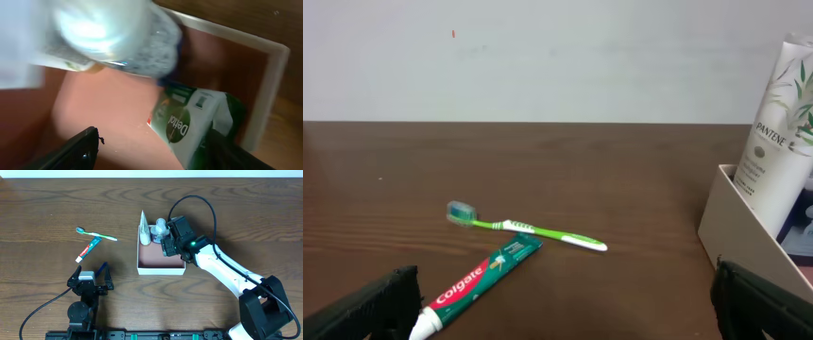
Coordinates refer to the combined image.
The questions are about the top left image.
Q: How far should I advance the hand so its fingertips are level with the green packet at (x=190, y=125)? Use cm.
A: 1.0 cm.
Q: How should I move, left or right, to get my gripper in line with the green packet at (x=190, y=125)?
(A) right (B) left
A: A
